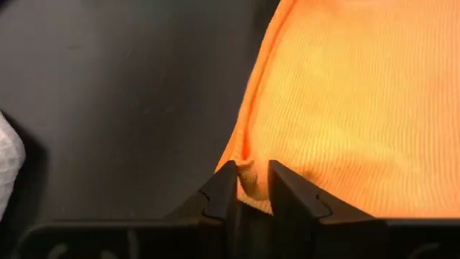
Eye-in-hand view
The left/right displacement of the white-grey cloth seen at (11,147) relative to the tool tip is 16 centimetres to the left.
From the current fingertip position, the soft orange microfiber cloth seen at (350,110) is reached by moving 6 centimetres to the right, 2 centimetres up and 4 centimetres forward.
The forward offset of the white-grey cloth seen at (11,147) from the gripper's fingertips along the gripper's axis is 5 centimetres.
